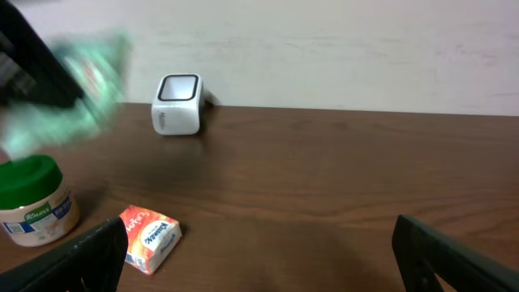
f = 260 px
<question>Along the camera's axes (x right, y up, z backward), how many cm is the white barcode scanner from the gripper's fingertips in x, in y, and in z? Make each value positive if it lies on that axis's positive side of the fingertips.</question>
<answer>[-14.5, 10.5, -38.1]</answer>
<question>What is the camera-relative position of the small orange tissue pack, in cm, with the axes x right, y up, z backward?</question>
<answer>[-10.7, -9.1, -27.4]</answer>
<question>Tell me the x, y and z of the green-lidded jar as seen from the camera, in cm, with x right, y up, z backward.</question>
<answer>[-22.6, -6.4, -26.9]</answer>
